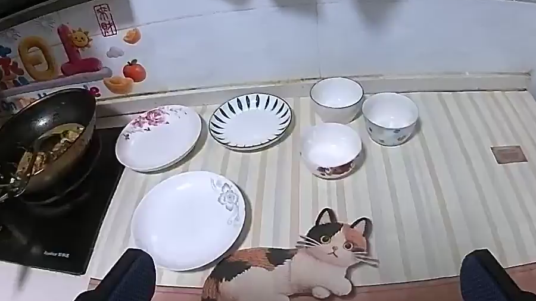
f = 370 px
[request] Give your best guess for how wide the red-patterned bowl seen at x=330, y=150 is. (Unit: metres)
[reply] 0.116 metres
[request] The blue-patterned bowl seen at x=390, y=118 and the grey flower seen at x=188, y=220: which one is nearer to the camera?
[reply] The grey flower
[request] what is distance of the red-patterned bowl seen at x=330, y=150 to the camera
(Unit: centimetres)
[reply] 71.3 centimetres
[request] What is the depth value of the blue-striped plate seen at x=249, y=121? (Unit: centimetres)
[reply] 82.4 centimetres
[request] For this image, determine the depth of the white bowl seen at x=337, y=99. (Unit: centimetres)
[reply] 80.0 centimetres
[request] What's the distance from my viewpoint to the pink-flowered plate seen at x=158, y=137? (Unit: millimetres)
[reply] 810 millimetres
